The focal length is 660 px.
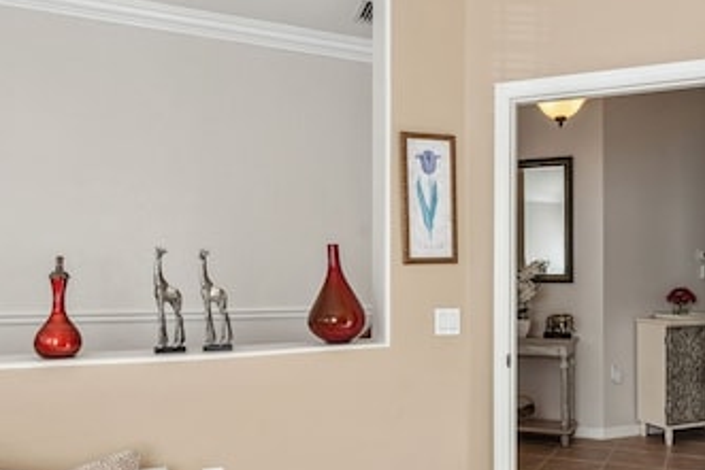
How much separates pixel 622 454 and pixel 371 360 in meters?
2.56

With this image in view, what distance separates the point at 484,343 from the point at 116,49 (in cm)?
252

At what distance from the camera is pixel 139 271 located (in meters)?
3.80

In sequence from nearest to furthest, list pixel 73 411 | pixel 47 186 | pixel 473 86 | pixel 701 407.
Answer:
1. pixel 73 411
2. pixel 473 86
3. pixel 47 186
4. pixel 701 407

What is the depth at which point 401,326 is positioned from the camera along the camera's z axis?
8.57 ft

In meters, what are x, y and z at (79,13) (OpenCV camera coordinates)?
(-1.33, -1.10, 3.75)

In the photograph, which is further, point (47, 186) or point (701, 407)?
point (701, 407)

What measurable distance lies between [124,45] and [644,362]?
385cm

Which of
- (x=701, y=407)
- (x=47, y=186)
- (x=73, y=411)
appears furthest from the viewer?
(x=701, y=407)

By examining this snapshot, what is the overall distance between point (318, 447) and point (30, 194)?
209 centimetres

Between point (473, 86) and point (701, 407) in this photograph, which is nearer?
point (473, 86)

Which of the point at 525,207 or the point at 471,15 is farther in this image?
the point at 525,207

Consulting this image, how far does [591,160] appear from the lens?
4.70m

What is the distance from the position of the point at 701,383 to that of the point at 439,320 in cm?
284

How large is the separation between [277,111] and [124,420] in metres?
2.22

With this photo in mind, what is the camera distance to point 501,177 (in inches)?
103

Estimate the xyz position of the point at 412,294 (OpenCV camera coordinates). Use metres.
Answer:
(0.25, 0.24, 2.63)

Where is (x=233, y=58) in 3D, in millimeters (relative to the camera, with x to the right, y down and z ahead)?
(-636, -987, 4007)

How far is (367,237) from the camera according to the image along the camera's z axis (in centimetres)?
425

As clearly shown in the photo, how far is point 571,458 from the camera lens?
4144mm

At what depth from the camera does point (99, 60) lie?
3.78 m

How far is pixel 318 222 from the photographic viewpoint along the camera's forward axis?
13.6 feet

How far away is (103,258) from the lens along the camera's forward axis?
375cm
